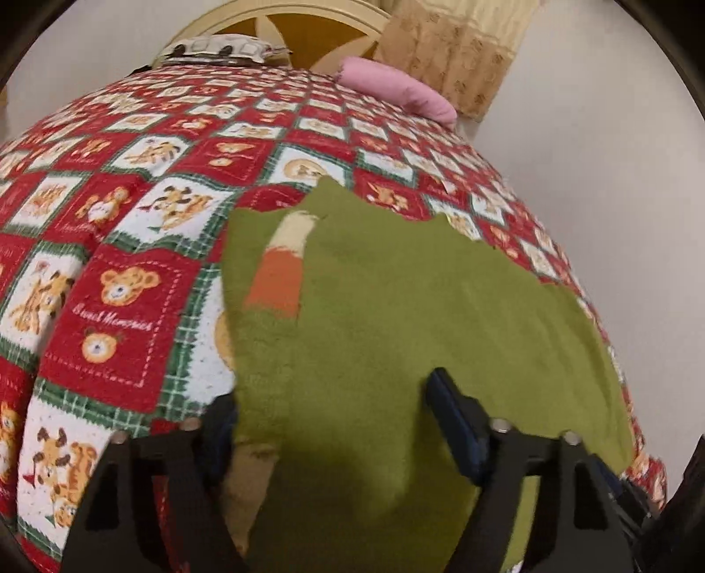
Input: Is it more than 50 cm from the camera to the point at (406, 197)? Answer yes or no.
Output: no
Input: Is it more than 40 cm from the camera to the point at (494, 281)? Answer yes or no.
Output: no
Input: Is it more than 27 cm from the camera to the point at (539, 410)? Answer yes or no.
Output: no
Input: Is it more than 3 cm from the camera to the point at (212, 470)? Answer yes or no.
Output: yes
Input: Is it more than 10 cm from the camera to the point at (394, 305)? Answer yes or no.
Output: yes
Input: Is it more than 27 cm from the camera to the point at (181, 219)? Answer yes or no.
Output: no
